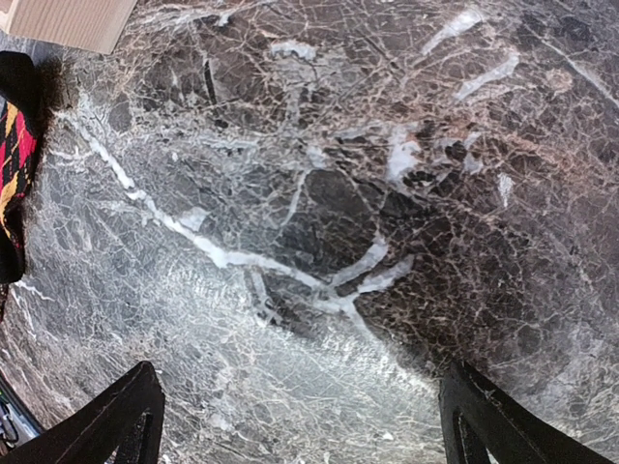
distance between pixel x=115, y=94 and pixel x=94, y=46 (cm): 2.4
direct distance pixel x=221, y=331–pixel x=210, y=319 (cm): 0.6
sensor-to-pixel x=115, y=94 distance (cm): 12.1
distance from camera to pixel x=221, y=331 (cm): 12.2
